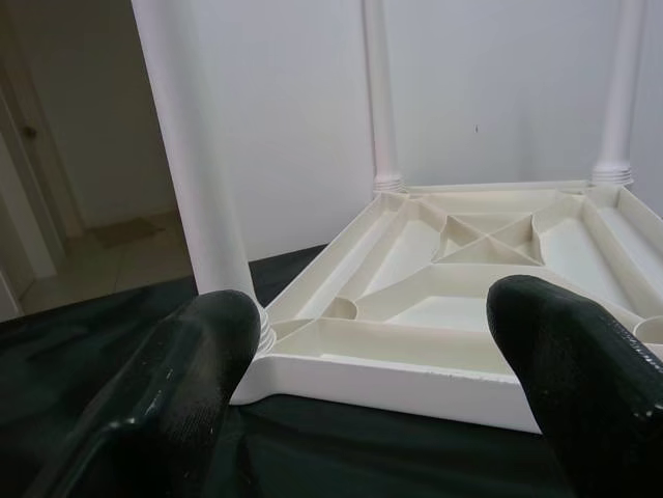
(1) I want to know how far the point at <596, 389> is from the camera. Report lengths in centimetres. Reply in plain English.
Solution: The camera is separated from the point at <596, 389> by 6.7 centimetres.
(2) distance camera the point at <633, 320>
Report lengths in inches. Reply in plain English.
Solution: The distance between the lens and the point at <633, 320> is 11.2 inches.
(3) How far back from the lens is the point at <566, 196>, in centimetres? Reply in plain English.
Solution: The depth of the point at <566, 196> is 54.2 centimetres.
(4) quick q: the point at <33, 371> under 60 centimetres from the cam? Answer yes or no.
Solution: yes
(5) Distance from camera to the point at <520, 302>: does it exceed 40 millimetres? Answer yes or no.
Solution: yes
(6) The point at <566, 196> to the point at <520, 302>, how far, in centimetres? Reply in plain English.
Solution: The vector from the point at <566, 196> to the point at <520, 302> has a length of 52.4 centimetres.
